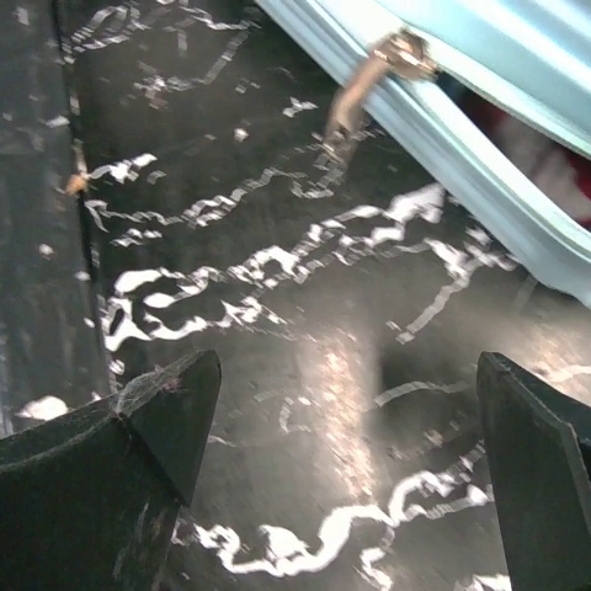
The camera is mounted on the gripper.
If the camera had to face away from the zipper at x=398, y=56, which way would it rotate, right or left?
a. right
b. left
Answer: b. left
Gust hitting the zipper at x=398, y=56 on its centre-facing side: would it move left or right in the photo?
a. left
b. right
Answer: b. right
